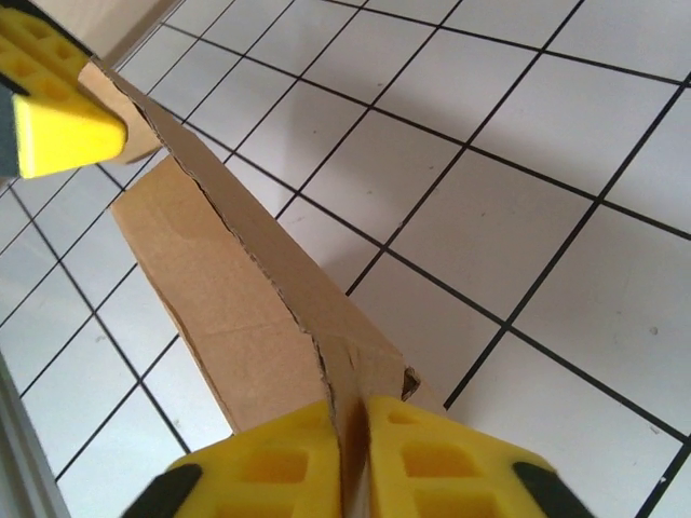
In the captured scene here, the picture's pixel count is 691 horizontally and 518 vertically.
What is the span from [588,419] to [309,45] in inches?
16.29

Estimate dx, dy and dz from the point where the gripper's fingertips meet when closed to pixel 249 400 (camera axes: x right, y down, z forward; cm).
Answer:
(-3.2, 0.9, 4.1)

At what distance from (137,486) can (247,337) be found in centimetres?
24.1

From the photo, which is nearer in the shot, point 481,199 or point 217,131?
point 481,199

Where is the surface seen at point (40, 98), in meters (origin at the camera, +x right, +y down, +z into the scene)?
(-0.111, -0.060, 0.154)

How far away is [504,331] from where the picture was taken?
25.6 cm

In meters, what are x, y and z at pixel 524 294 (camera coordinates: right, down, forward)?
(0.110, 0.019, 0.260)

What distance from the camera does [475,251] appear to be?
0.929 feet

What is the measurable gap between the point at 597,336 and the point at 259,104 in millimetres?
363

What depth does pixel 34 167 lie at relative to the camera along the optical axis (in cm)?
16.5

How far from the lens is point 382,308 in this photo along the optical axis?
29.1 centimetres

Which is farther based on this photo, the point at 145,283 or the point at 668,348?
the point at 145,283

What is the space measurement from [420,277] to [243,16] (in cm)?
42.2

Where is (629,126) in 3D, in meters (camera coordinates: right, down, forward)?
(0.188, -0.090, 0.279)

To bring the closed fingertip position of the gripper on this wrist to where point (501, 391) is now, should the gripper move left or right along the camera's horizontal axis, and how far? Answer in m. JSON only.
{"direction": "right", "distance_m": 0.087}

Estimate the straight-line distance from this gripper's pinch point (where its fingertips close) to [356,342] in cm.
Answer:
1.7

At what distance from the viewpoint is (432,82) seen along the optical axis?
35.8cm

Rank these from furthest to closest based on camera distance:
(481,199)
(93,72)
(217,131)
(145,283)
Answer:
1. (217,131)
2. (145,283)
3. (481,199)
4. (93,72)

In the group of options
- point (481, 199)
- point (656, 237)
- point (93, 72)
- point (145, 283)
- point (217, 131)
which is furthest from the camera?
point (217, 131)

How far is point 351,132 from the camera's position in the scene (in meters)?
0.37

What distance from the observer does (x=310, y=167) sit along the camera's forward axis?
36.9cm

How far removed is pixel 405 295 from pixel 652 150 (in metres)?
0.18

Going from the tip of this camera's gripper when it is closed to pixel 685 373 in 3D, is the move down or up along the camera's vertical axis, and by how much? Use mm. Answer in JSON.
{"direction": "down", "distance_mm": 22}

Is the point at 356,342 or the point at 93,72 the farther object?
the point at 93,72

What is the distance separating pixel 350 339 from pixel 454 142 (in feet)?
0.88

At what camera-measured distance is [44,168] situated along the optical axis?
16.8cm

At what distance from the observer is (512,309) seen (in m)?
0.26
